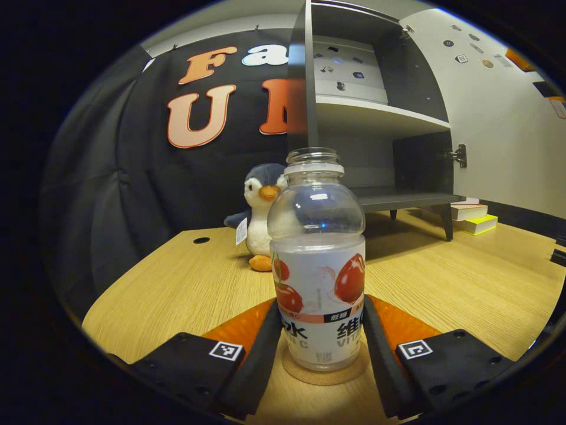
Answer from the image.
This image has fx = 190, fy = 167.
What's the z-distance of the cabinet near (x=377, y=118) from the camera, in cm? Roughly 30.0 cm.
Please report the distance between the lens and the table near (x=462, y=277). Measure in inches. Roughly 7.6 in.
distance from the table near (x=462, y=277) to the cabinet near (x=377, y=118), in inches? Roughly 15.1 in.
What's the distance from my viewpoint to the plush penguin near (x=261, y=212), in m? Roughly 0.360 m.
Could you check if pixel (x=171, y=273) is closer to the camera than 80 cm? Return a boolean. True
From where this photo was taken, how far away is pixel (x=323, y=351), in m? Roughly 0.095 m.
